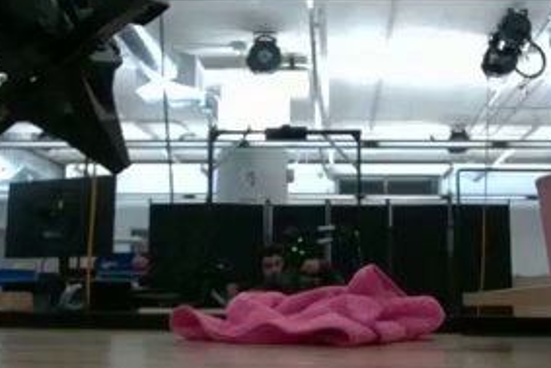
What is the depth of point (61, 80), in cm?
41.4
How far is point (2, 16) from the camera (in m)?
0.41
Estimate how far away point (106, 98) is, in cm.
44.8
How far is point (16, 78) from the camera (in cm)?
42.3
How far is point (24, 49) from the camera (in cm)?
41.2
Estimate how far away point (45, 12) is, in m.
0.42
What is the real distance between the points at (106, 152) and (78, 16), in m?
0.10
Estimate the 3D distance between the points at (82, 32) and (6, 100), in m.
0.07
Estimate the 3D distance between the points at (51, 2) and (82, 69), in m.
0.06
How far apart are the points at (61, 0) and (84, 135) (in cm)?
9.9
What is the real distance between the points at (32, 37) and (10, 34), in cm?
1.5
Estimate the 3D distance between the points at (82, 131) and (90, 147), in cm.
1.4
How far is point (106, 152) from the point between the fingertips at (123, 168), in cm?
1.6
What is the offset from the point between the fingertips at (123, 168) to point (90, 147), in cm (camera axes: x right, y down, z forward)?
-1.8, -1.3, -1.6
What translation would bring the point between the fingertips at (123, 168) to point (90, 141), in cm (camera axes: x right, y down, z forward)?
-2.0, -1.8, -1.1
